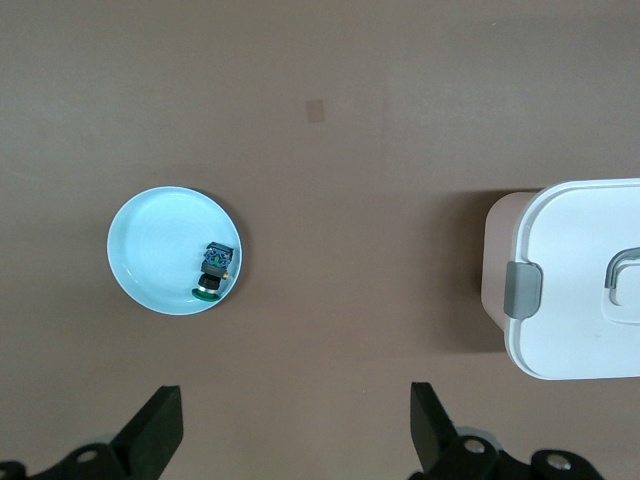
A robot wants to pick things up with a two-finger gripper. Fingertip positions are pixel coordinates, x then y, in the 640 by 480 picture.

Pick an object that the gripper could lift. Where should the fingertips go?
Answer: [[194, 271], [222, 306]]

